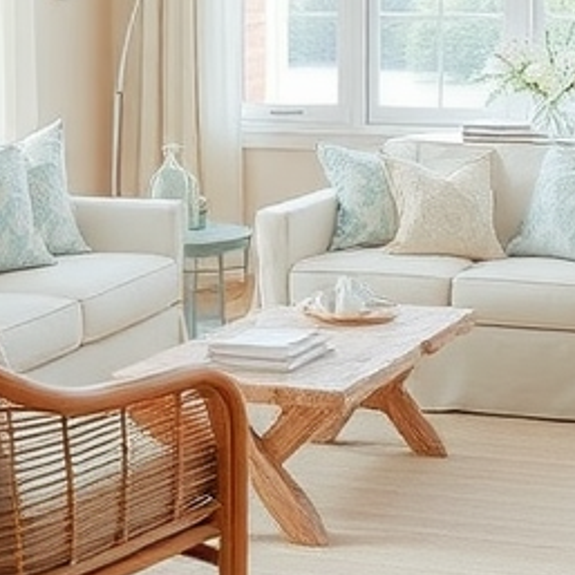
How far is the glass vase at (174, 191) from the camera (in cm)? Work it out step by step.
Opposite edges: (162, 150), (203, 223)
Actual size: about 27.4 cm
Size in pixels = sqrt((203 - 162)^2 + (223 - 150)^2) = 84 px
Focal length: about 1900 px
Depth = focal length * actual size / size in pixels = 1900 * 27.4 / 84 = 619.8 cm
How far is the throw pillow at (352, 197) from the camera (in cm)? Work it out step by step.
Opposite edges: (349, 148), (364, 249)
Actual size: about 32.3 cm
Size in pixels = sqrt((364 - 349)^2 + (249 - 148)^2) = 102 px
Depth = focal length * actual size / size in pixels = 1900 * 32.3 / 102 = 601.7 cm
